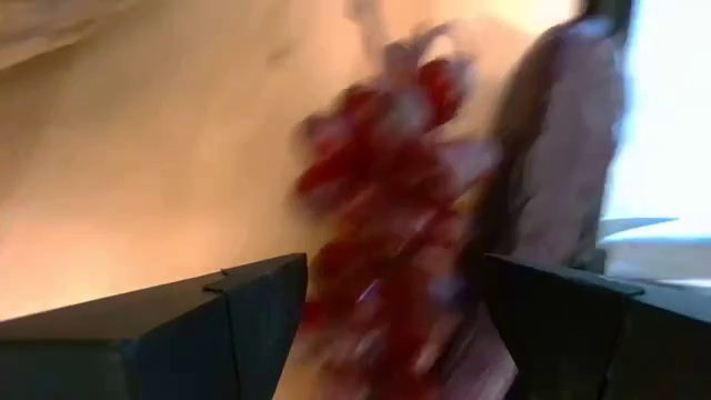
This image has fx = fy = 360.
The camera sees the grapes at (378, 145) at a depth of 4.5in.
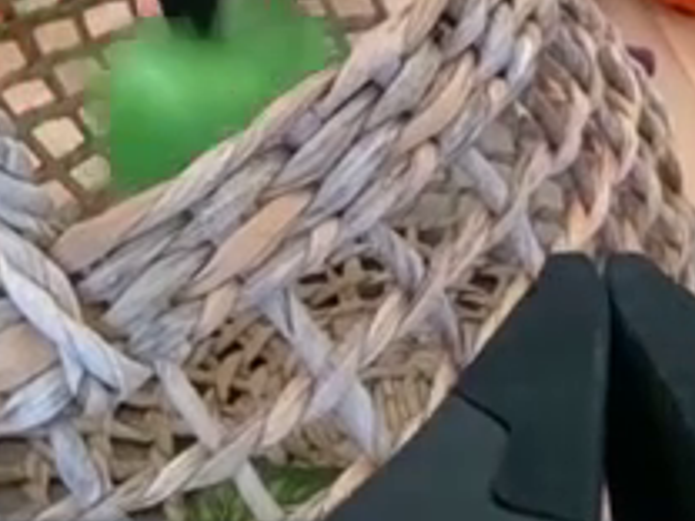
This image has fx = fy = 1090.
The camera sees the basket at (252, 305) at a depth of 8.3in.
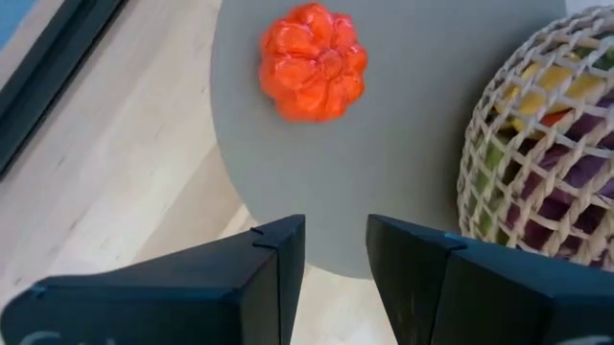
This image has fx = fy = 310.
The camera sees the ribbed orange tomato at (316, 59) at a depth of 7.9in.
